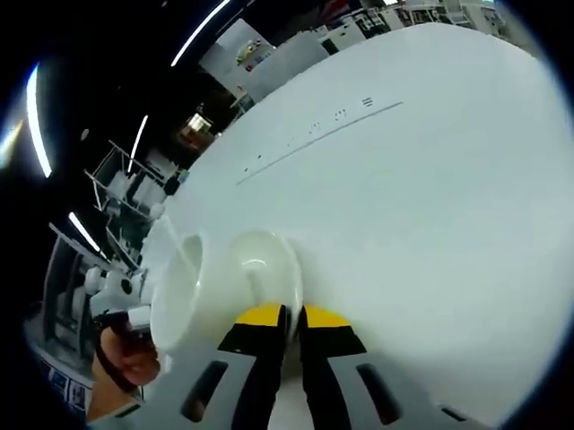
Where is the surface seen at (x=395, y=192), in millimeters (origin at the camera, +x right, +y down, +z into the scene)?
(81, -19, 131)

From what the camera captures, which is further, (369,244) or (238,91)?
(238,91)

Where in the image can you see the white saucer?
(175,300)

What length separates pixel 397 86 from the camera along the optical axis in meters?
0.19

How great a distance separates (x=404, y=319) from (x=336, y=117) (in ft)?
0.85

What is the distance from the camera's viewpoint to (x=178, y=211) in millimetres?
636

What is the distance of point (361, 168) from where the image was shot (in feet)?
0.54

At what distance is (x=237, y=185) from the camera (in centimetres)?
34.3

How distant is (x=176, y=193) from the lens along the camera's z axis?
105.2 cm

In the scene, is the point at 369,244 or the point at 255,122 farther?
the point at 255,122

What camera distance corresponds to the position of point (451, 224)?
90 millimetres

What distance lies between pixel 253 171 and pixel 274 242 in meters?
0.20

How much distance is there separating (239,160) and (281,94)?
1.175 ft

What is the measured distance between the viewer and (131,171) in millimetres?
3367

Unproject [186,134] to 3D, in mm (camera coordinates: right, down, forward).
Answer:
(-3032, -2382, 4545)

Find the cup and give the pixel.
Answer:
(265,269)

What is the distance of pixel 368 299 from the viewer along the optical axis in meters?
0.11

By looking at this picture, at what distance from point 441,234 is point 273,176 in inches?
8.71
